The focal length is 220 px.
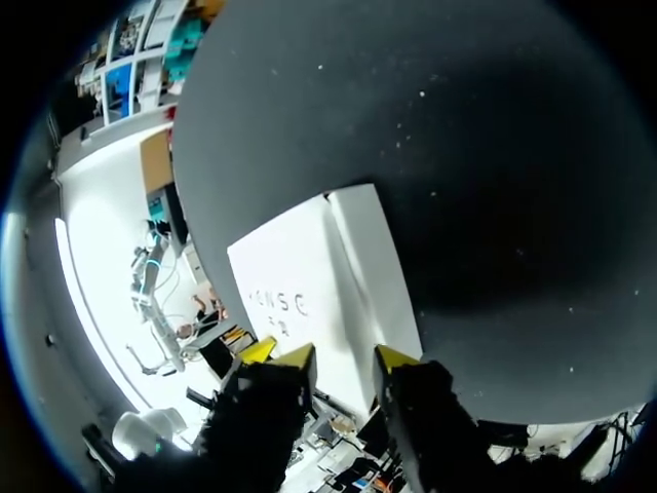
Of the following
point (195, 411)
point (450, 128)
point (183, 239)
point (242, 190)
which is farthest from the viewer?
point (195, 411)

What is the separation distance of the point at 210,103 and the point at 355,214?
1.065 ft

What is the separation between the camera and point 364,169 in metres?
0.128

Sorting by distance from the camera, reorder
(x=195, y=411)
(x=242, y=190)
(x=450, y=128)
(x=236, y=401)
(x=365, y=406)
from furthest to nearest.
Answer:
(x=195, y=411), (x=242, y=190), (x=365, y=406), (x=450, y=128), (x=236, y=401)

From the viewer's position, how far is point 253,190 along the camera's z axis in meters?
0.223

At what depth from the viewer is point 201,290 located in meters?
2.612

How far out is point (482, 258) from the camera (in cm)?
10.3

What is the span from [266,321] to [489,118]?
0.814 feet

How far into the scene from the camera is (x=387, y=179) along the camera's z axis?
12.1cm

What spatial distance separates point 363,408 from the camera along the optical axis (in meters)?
0.128

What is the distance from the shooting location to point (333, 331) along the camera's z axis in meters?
0.132

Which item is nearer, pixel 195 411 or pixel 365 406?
pixel 365 406

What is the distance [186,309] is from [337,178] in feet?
10.926

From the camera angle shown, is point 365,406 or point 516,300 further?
point 365,406

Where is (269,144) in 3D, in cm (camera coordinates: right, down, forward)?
(-7.0, -11.3, 17.3)

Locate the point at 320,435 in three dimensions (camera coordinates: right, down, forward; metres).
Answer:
(-0.372, 2.813, 2.667)

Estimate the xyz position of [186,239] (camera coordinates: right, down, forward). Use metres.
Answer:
(-0.947, -0.142, 1.038)

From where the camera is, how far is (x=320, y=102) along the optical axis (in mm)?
122

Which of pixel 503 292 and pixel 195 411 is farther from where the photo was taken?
pixel 195 411

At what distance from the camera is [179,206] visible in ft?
3.166

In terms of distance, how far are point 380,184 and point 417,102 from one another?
0.057m

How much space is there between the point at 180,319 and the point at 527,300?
11.399 ft

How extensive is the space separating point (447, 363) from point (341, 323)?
0.333ft
